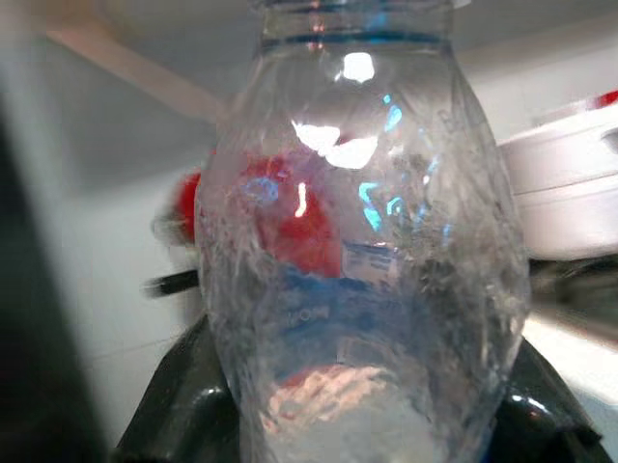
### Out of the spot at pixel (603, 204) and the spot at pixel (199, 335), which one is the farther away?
spot at pixel (603, 204)

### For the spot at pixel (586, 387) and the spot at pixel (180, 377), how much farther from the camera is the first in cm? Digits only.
22.6

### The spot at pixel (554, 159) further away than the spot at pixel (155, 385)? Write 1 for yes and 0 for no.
1

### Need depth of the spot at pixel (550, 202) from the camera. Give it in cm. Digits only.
45.1

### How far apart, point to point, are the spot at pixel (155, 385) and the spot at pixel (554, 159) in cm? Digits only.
49.1

